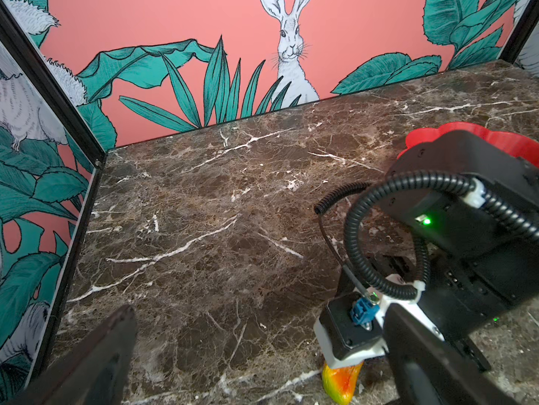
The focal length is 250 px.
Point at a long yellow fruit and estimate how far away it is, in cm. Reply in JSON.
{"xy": [338, 379], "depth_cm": 26.3}
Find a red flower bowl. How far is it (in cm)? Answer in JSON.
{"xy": [517, 145], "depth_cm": 44.0}
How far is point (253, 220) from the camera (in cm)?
44.5
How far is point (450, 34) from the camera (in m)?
0.684
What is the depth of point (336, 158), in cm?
52.3
